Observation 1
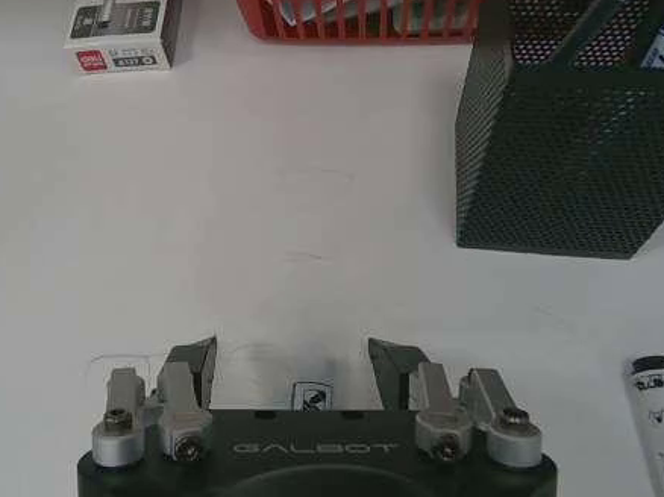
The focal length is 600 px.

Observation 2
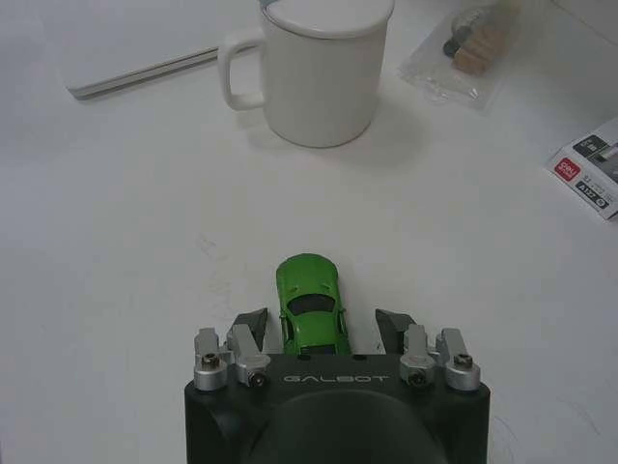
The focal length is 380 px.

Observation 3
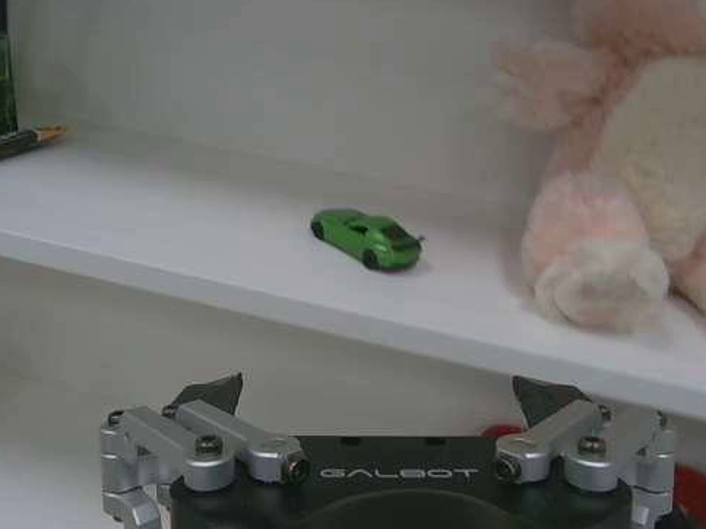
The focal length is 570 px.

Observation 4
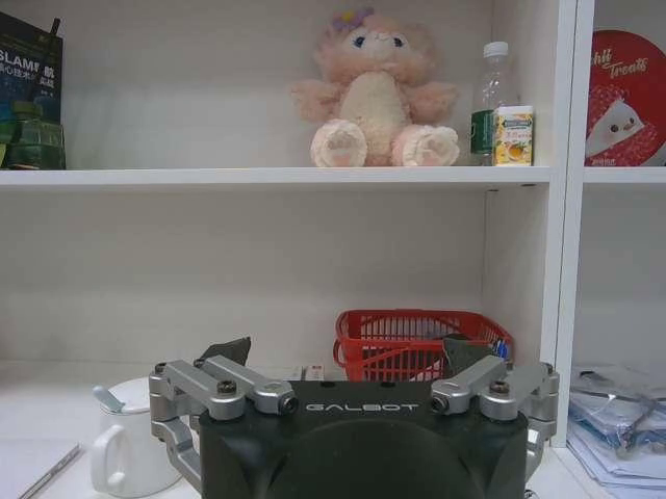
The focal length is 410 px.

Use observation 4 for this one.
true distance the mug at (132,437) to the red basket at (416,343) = 34.8 centimetres
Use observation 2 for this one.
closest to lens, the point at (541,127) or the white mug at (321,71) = The white mug at (321,71)
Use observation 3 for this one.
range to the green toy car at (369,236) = 37.9 centimetres
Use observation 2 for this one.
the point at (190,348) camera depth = 21.8 centimetres
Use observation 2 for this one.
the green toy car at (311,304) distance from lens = 21.1 centimetres
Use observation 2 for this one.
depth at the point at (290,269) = 22.7 centimetres
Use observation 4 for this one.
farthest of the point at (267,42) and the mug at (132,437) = The point at (267,42)
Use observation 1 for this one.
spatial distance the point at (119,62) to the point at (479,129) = 20.5 centimetres
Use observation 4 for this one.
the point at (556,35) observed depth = 45.3 centimetres
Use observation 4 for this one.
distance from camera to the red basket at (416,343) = 54.4 centimetres
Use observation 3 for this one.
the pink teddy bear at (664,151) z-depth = 35.9 centimetres
